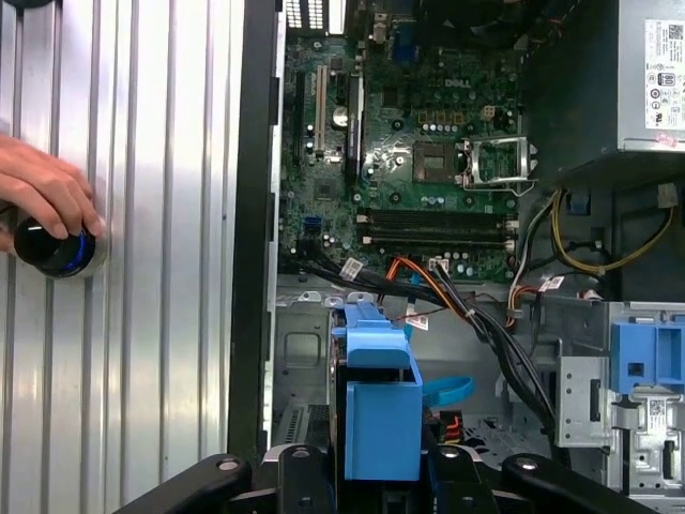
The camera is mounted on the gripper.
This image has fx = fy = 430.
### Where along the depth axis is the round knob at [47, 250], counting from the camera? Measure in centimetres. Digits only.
38.5

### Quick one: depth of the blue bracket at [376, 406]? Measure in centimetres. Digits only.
11.3

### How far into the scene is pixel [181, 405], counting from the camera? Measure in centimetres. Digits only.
43.6

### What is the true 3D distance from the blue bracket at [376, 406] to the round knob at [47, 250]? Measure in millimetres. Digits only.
392

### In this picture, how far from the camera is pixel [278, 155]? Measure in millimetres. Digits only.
276

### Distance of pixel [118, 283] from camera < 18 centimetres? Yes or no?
No.

